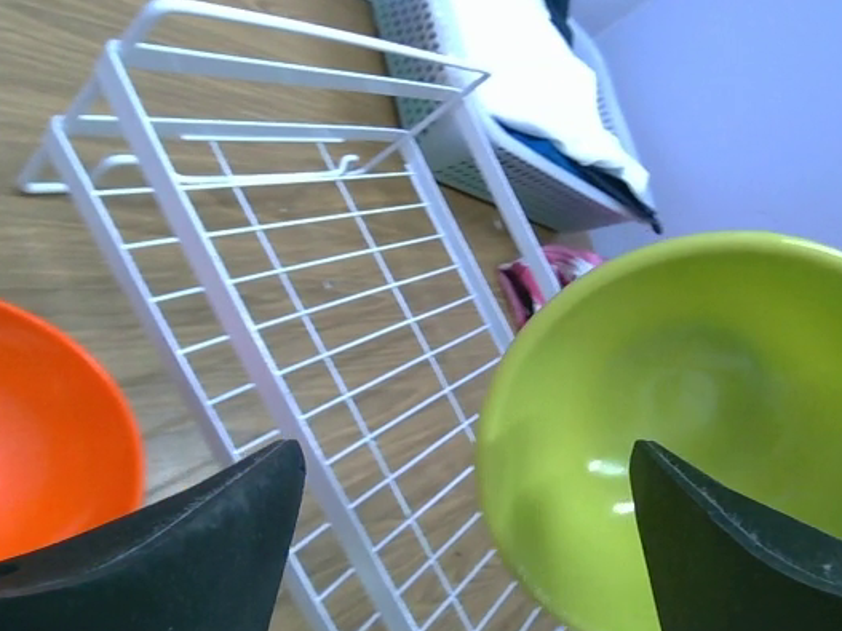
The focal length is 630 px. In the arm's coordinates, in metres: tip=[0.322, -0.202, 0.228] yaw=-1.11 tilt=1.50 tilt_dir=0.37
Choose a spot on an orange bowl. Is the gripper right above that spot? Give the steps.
Orange bowl: pixel (59, 446)
Where the gripper would land: (464, 456)
Offset right in the image ≈ -0.049 m
Offset up in the image ≈ 0.038 m
Image right, in the arm's axes = (cos(yaw), sin(yaw)) = (cos(-1.11), sin(-1.11)) = (0.445, -0.896)
Image up, in the arm's axes = (-sin(yaw), cos(yaw)) = (0.896, 0.445)
Move = offset right · image right + offset up · image up = -0.049 · (0.445, -0.896) + 0.038 · (0.896, 0.445) = (0.012, 0.061) m
New position = tip + move = (0.322, -0.202) + (0.012, 0.061) = (0.334, -0.141) m
Length of the move = √(0.012² + 0.061²) = 0.062 m
Lined up (within 0.02 m)? 0.062 ≥ 0.02, so no
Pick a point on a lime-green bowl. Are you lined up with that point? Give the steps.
Lime-green bowl: pixel (762, 353)
Where the gripper would land: (464, 456)
Offset right in the image ≈ 0.054 m
Offset up in the image ≈ 0.031 m
Image right, in the arm's axes = (cos(yaw), sin(yaw)) = (cos(-1.11), sin(-1.11)) = (0.445, -0.896)
Image up, in the arm's axes = (-sin(yaw), cos(yaw)) = (0.896, 0.445)
Move = offset right · image right + offset up · image up = 0.054 · (0.445, -0.896) + 0.031 · (0.896, 0.445) = (0.052, -0.035) m
New position = tip + move = (0.322, -0.202) + (0.052, -0.035) = (0.374, -0.237) m
Length of the move = √(0.052² + (-0.035)²) = 0.063 m
Lined up (within 0.02 m)? 0.063 ≥ 0.02, so no
